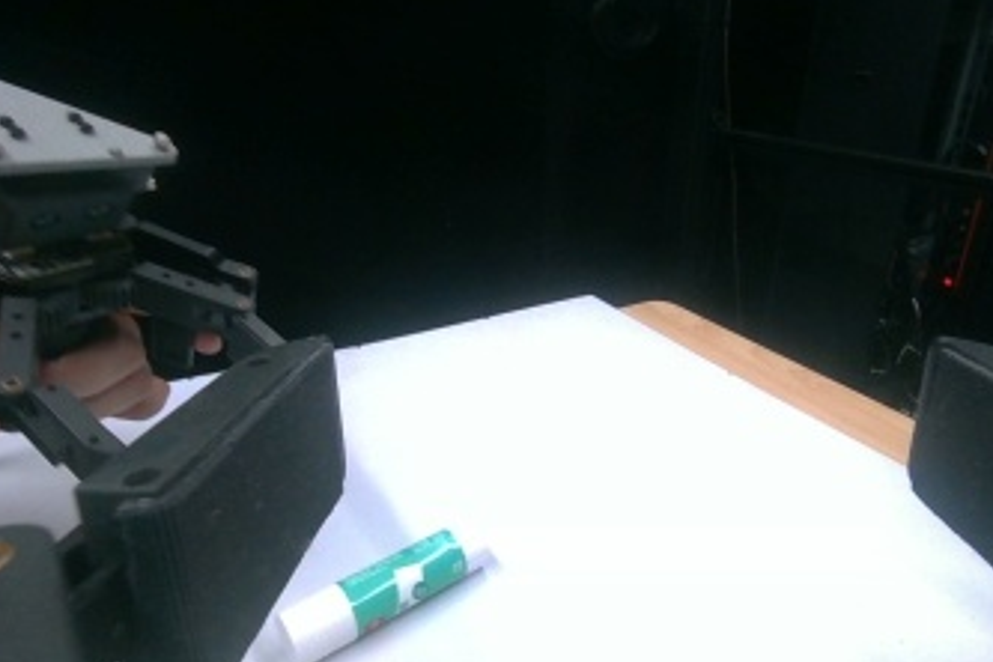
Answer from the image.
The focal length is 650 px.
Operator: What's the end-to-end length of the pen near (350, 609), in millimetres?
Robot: 84
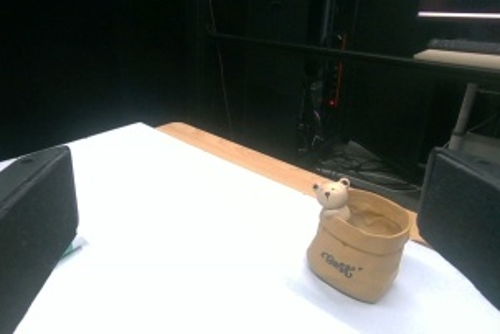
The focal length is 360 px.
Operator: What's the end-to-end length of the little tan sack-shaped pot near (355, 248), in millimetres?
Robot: 98
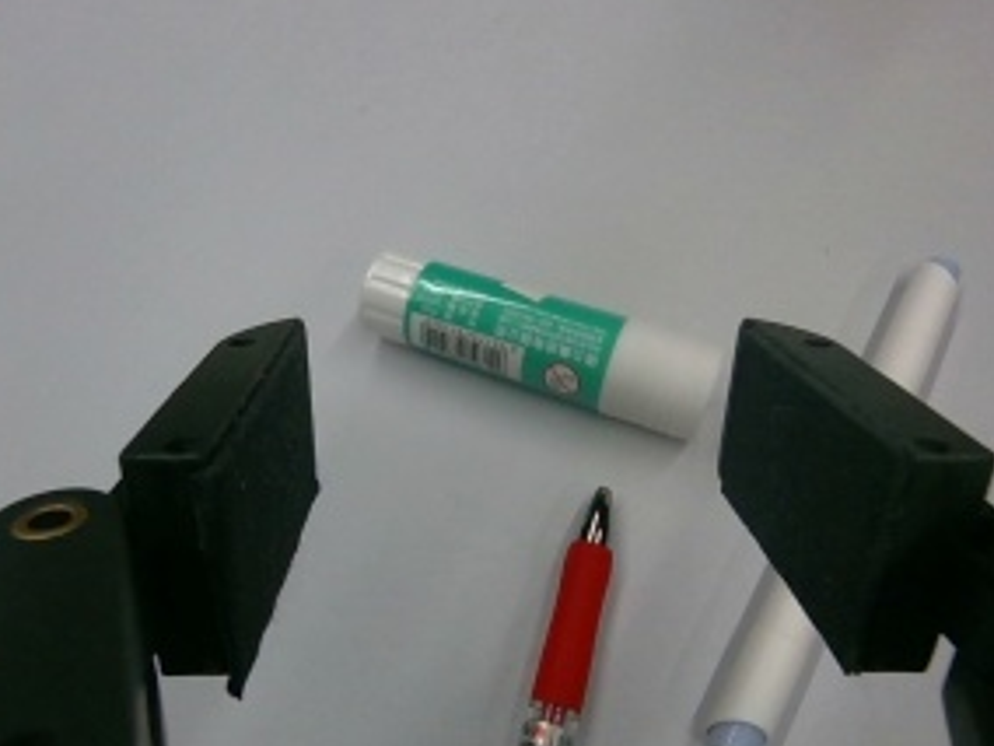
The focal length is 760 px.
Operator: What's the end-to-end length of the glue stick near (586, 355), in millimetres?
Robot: 96
